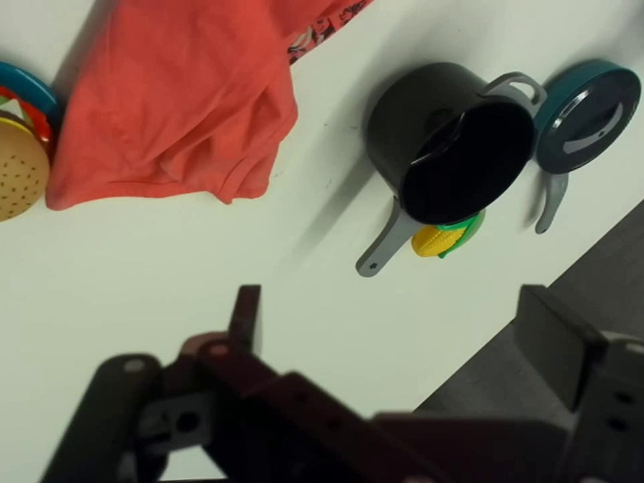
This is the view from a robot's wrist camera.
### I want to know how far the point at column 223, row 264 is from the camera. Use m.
0.471 metres

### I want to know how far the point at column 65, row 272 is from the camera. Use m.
0.400 metres

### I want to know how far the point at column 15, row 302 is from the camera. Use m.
0.398 metres

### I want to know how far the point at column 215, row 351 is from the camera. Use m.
0.114 metres

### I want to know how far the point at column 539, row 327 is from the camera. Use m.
0.150 metres

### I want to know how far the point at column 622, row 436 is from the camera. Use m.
0.085 metres

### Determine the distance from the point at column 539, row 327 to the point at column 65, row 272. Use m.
0.375 metres

